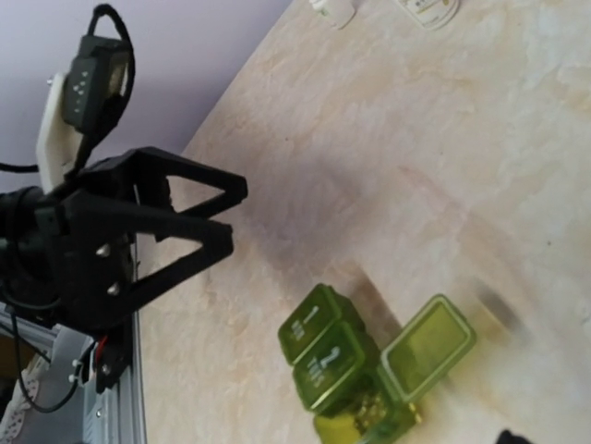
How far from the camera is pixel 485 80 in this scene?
250 mm

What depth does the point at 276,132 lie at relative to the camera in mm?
436

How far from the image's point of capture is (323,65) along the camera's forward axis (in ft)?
1.394

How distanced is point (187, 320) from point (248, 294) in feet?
0.295

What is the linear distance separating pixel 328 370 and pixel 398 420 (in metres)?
0.042

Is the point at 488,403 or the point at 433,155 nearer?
the point at 488,403

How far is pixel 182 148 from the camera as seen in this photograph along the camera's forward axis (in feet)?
2.300

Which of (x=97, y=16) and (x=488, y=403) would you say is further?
(x=97, y=16)

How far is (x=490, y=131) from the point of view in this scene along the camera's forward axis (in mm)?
231

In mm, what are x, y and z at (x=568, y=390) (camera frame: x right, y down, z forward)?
(98, 59, 146)

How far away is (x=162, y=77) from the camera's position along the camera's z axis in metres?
0.640

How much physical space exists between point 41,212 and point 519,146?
0.790 ft

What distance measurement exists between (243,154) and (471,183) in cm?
28.8

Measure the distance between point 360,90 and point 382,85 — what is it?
0.080 ft

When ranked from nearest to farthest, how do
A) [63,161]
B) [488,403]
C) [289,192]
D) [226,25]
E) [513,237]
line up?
[488,403]
[513,237]
[63,161]
[289,192]
[226,25]

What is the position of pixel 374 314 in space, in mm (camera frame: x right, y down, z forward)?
(43, 48, 238)

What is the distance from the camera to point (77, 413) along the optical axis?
0.519 metres

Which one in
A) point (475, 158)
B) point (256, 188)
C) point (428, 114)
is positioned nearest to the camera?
point (475, 158)

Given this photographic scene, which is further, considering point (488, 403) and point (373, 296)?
point (373, 296)

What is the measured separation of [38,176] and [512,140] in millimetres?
672

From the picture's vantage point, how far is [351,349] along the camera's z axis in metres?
0.206

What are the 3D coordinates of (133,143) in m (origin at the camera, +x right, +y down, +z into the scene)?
(-0.233, -0.116, 0.674)

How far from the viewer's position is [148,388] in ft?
1.330
